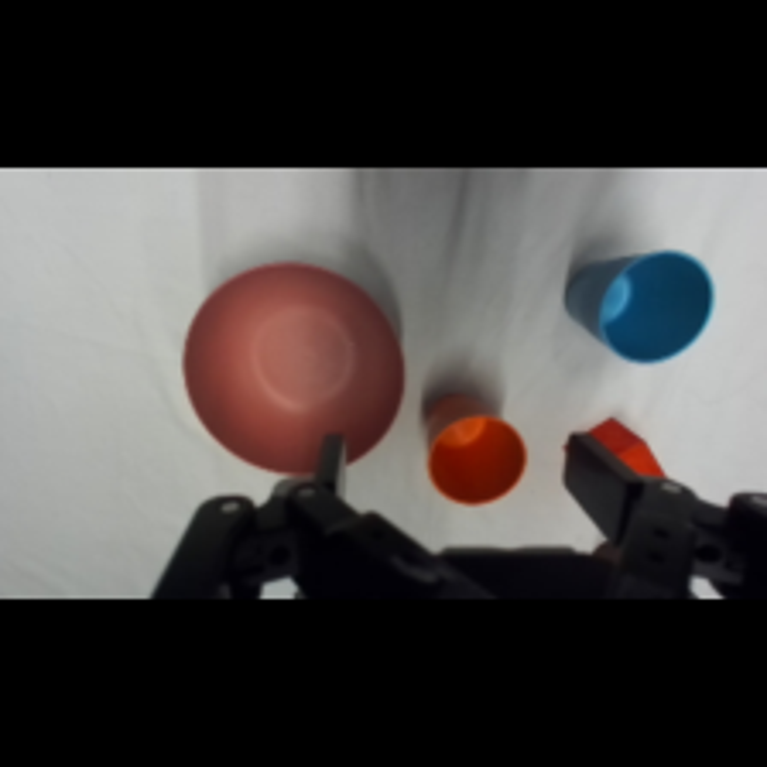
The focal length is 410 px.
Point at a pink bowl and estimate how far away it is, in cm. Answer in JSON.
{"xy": [296, 364], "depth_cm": 38.0}
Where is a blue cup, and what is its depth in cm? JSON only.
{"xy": [642, 306], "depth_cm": 35.1}
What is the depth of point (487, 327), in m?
0.375
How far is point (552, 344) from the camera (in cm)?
38.1
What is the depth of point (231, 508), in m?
0.103
